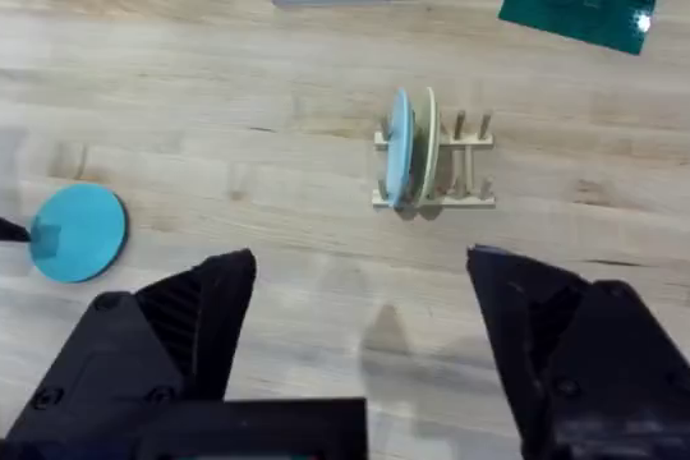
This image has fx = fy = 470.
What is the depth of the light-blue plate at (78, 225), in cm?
55.3
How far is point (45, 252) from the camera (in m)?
0.531
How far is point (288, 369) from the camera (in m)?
0.474
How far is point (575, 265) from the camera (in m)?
0.469
